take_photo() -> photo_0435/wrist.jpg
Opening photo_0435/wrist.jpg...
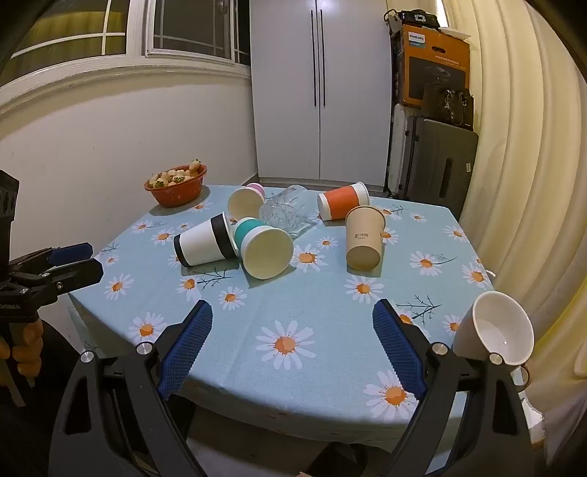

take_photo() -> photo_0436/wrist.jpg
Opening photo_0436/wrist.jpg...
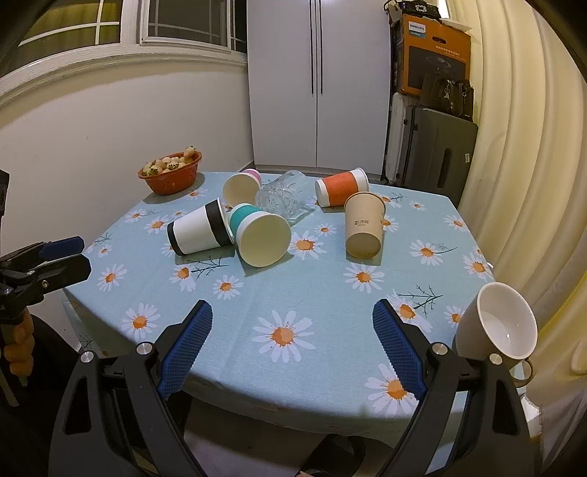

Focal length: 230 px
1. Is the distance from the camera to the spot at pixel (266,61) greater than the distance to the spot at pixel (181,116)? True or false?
True.
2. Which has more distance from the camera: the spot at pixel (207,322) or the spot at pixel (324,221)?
spot at pixel (324,221)
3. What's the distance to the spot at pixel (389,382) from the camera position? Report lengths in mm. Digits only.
175
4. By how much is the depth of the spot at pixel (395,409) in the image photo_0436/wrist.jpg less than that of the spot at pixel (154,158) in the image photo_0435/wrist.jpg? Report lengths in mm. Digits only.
638
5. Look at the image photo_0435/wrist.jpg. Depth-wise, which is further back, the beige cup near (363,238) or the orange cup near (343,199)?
orange cup
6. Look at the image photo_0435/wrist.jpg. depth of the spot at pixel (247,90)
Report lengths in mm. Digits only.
1395
